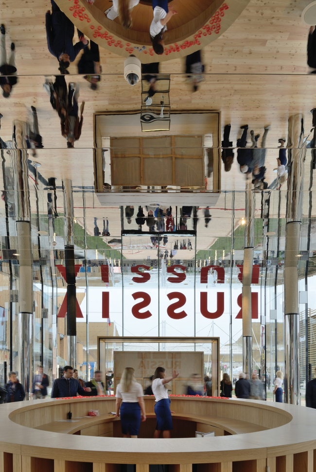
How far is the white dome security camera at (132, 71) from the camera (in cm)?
511.3
